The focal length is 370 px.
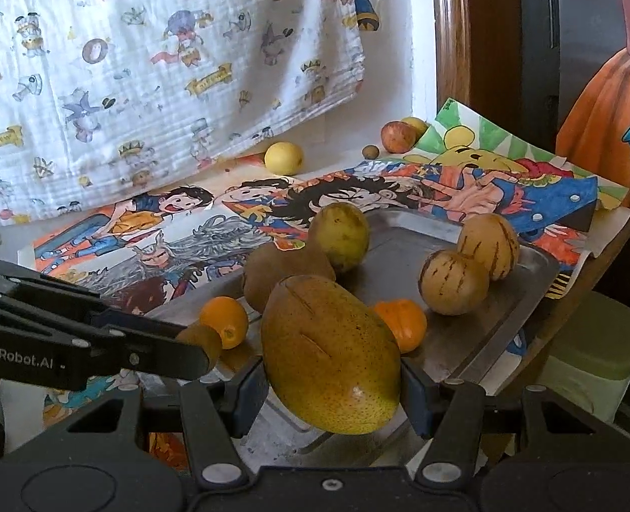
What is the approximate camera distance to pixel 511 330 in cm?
20.3

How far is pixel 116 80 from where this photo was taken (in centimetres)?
40.3

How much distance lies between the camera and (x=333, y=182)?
1.725 ft

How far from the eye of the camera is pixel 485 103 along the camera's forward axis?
0.650m

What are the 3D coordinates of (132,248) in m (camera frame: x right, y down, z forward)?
(-0.204, -0.010, 0.384)

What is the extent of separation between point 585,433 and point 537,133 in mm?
857

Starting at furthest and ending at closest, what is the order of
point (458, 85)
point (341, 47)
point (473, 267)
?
point (458, 85), point (341, 47), point (473, 267)

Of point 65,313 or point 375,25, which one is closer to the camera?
point 65,313

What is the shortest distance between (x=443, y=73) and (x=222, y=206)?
0.497m

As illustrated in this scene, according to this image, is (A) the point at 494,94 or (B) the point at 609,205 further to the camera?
(A) the point at 494,94

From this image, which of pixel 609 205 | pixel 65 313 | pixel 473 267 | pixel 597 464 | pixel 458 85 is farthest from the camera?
pixel 458 85

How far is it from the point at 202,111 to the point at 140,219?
6.81 inches

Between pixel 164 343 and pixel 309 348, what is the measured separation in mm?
80

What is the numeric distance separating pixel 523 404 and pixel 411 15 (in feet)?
2.583

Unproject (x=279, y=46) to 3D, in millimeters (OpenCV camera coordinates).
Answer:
(-58, -332, 527)

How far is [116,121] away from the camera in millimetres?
426

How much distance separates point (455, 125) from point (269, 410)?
0.627 meters

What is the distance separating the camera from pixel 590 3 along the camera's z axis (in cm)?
46.8

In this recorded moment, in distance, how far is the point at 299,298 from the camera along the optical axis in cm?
13.4

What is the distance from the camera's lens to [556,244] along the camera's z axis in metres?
0.298

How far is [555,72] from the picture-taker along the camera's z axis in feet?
2.010

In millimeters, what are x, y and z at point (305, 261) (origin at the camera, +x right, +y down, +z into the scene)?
(-6, 4, 248)

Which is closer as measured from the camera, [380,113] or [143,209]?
[143,209]
